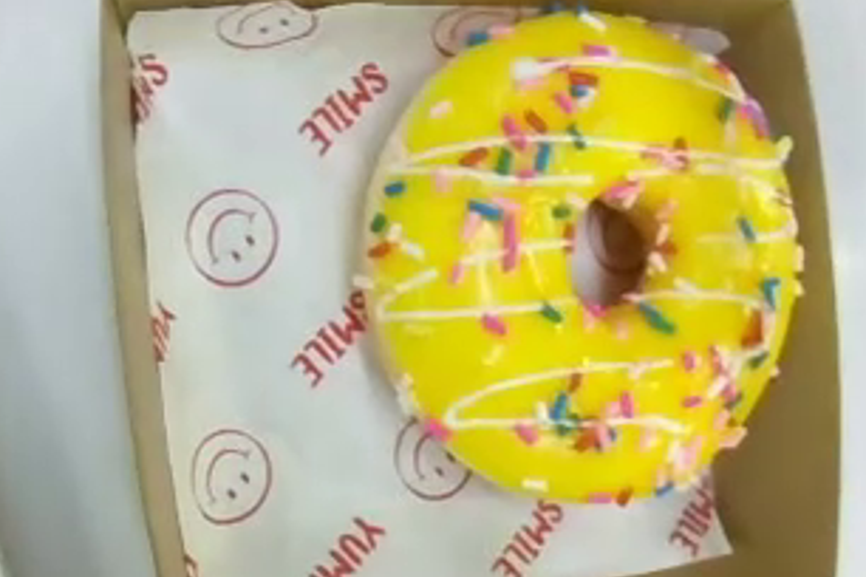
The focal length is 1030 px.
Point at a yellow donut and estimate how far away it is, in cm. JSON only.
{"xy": [573, 400], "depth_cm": 17.4}
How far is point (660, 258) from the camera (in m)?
0.185
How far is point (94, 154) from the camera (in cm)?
17.6
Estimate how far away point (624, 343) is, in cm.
17.8
